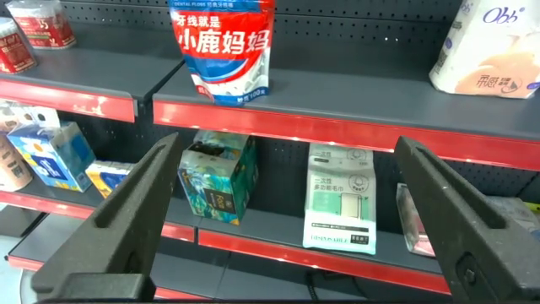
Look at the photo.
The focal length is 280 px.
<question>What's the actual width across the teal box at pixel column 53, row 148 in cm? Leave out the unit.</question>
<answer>24.6</answer>
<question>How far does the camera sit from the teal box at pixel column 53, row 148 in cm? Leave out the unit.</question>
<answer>81.5</answer>
